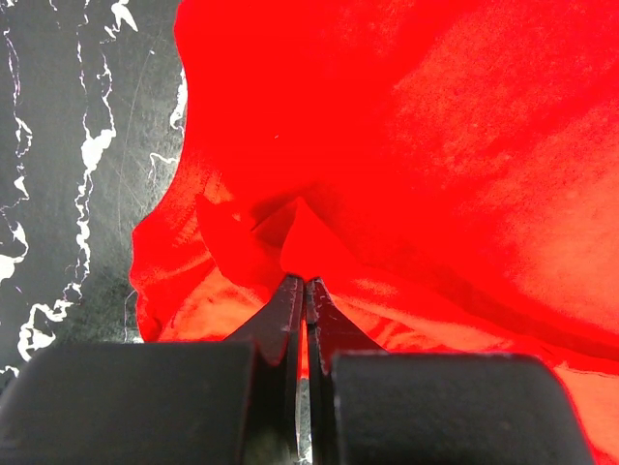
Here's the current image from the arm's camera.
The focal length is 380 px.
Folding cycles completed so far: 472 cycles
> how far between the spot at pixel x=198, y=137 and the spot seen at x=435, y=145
0.12 meters
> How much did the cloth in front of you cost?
I can't tell what the cloth cost from this photo.
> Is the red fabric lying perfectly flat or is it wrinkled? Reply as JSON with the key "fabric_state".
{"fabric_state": "wrinkled"}
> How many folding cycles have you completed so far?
I have completed 472 folding cycles so far.
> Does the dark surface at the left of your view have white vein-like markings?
Yes, the dark surface has white vein-like markings running across it.
